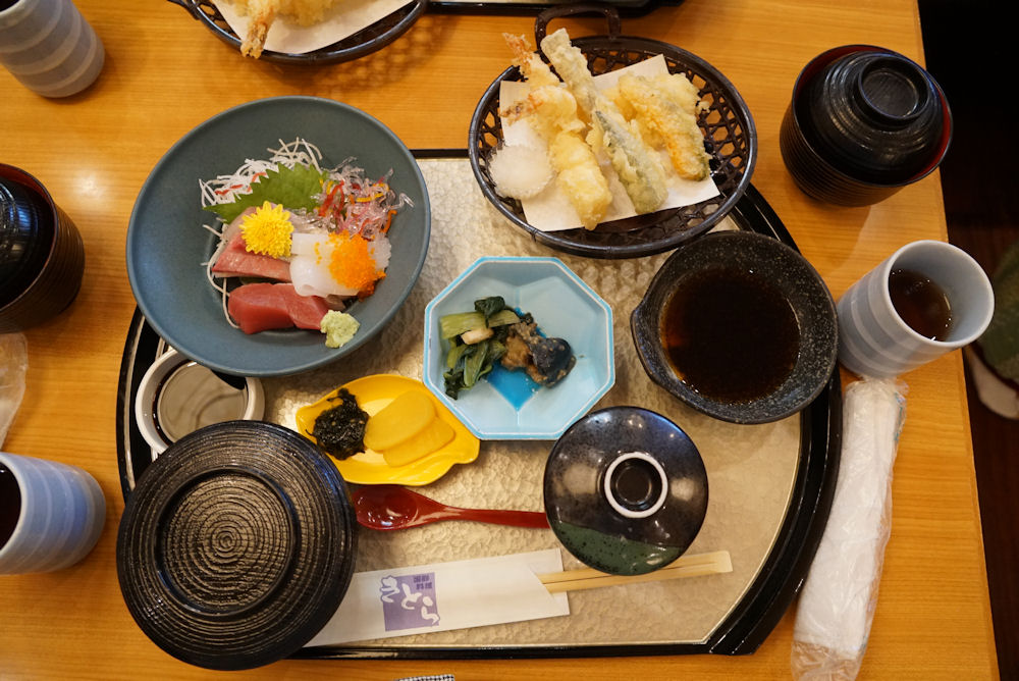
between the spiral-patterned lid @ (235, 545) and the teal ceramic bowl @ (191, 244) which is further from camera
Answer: The teal ceramic bowl.
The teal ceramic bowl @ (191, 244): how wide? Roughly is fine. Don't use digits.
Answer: Eighteen centimetres.
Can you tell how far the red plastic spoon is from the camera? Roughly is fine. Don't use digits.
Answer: Forty-one centimetres.
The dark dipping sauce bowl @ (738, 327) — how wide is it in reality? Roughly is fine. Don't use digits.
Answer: Twelve centimetres.
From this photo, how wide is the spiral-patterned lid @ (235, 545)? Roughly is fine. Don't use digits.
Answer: Twelve centimetres.
